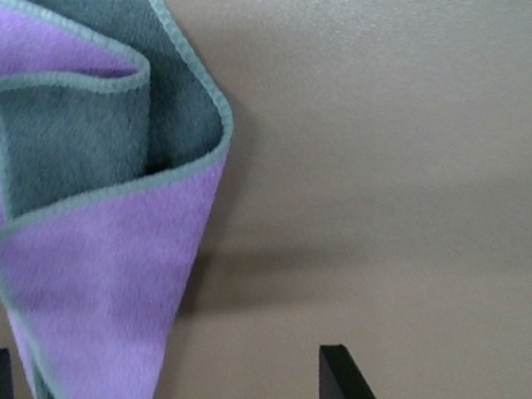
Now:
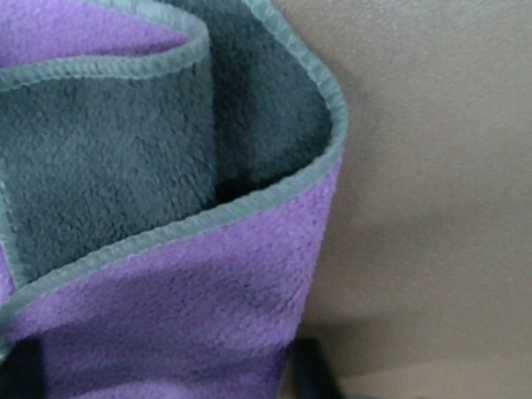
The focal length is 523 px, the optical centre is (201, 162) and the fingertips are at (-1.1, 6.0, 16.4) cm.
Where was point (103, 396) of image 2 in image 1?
[56, 302]
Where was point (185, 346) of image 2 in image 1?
[114, 270]
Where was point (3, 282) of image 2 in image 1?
out of view
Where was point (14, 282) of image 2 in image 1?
[3, 217]
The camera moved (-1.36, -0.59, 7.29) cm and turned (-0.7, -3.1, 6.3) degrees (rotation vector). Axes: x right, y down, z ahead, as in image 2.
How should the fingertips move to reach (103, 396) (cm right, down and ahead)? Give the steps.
Match in image 1: (56, 302)
Lens distortion: small
With the camera's turn undone = (56, 302) rotated by (0.7, 3.1, -6.3) degrees = (102, 307)
Disparity in y = 307 - 396 = -89 px
Pixels from centre = 307 - 162 = 145 px
Depth = (focal length * move down - pixels from centre * move ahead) / disparity = (523 * (-0.59) - 145 * 7.29) / (-89) = (-308.57 - 1057.05) / (-89) = -1365.62 / (-89) = 15.3 cm
Right of the camera = (x - centre x) * depth / focal length = (103 - 201) * 15.3 / 523 = -2.9 cm
Down from the camera = (y - centre y) * depth / focal length = (396 - 162) * 15.3 / 523 = 6.8 cm
From the fingertips = (right, down, depth) - fingertips = (-2.9, 6.8, 15.3) - (-1.1, 6.0, 16.4) = (-1.8, 0.8, -1.1) cm
If I closed now, would that point be between the fingertips? yes
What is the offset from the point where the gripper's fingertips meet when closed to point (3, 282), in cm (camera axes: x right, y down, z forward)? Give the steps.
Match in image 1: out of view, so can't triangulate
Depth by eye: about 14.9 cm
Right of the camera = (x - centre x) * depth / focal length = (3 - 201) * 14.9 / 523 = -5.6 cm
Down from the camera = (y - centre y) * depth / focal length = (282 - 162) * 14.9 / 523 = 3.4 cm
From the fingertips = (right, down, depth) - fingertips = (-5.6, 3.4, 14.9) - (-1.1, 6.0, 16.4) = (-4.5, -2.6, -1.5) cm
If I closed now, would that point be between the fingertips? no
